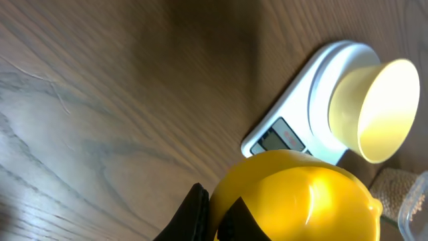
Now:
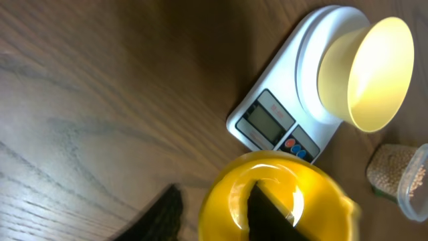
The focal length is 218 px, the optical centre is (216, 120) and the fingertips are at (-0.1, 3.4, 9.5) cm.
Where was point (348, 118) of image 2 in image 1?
[355, 148]
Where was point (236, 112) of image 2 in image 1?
[251, 137]
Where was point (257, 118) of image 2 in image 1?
[271, 143]
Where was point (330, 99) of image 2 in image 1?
[339, 128]
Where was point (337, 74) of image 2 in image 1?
[347, 106]
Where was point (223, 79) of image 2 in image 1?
[239, 107]
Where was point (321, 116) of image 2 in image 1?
[329, 143]
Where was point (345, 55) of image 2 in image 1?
[356, 90]
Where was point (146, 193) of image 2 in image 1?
[163, 211]
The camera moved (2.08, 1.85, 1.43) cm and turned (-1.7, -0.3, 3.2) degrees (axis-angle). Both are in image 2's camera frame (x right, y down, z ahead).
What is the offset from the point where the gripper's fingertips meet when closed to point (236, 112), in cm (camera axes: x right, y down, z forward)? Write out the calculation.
In image 1: (251, 137)
Lens distortion: small
Without the rotation = (251, 137) rotated by (1.7, 0.3, -3.2) degrees = (253, 129)
Disparity in x = 253 − 236 = 17 px
Pixels from centre = 253 − 216 = 37 px
Depth = (focal length × move right − pixels from centre × move ahead) / disparity = (218 × 2.08 − 37 × 1.43) / 17 = (453.44 − 52.91) / 17 = 400.53 / 17 = 23.6 cm
Right of the camera = (x − centre x) × depth / focal length = (236 − 216) × 23.6 / 218 = 2.2 cm
Down from the camera = (y − centre y) × depth / focal length = (112 − 120) × 23.6 / 218 = -0.9 cm
From the fingertips = (right, down, depth) − fingertips = (2.2, -0.9, 23.6) − (-0.1, 3.4, 9.5) = (2.3, -4.3, 14.1) cm
Between the fingers? no
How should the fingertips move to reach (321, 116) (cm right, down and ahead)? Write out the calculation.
In image 1: (329, 143)
Lens distortion: small
Without the rotation = (329, 143) rotated by (1.7, 0.3, -3.2) degrees = (331, 130)
Disparity in y = 130 − 116 = 14 px
Pixels from centre = 130 − 120 = 10 px
Depth = (focal length × move down − pixels from centre × move ahead) / disparity = (218 × 1.85 − 10 × 1.43) / 14 = (403.3 − 14.3) / 14 = 389 / 14 = 27.8 cm
Right of the camera = (x − centre x) × depth / focal length = (321 − 216) × 27.8 / 218 = 13.4 cm
Down from the camera = (y − centre y) × depth / focal length = (116 − 120) × 27.8 / 218 = -0.5 cm
From the fingertips = (right, down, depth) − fingertips = (13.4, -0.5, 27.8) − (-0.1, 3.4, 9.5) = (13.5, -3.9, 18.3) cm
Between the fingers? no
